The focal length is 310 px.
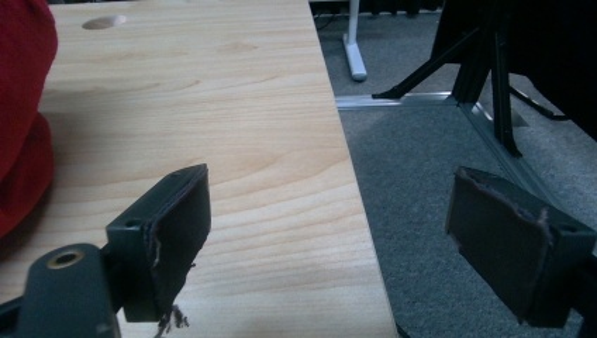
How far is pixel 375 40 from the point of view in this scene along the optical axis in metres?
1.780

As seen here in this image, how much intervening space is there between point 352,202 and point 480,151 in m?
1.123

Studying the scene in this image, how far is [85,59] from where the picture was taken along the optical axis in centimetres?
29.2

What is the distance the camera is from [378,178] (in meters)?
1.012

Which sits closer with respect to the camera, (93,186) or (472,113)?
(93,186)

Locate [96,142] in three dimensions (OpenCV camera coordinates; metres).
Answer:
(-0.132, -0.017, 0.199)

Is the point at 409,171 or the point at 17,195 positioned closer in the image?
the point at 17,195

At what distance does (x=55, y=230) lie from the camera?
5.90 inches

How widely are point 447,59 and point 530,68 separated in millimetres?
273

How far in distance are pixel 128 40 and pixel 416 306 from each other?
2.488ft

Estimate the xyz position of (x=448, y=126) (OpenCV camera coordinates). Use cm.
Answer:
(58.7, -16.6, 118.9)

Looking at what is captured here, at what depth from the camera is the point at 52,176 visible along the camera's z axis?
177 mm

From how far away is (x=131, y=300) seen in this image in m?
0.066

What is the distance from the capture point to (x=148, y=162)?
0.602ft

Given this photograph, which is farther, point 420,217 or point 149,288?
point 420,217

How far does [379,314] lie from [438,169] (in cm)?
101.2

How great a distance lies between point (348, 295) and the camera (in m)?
0.122
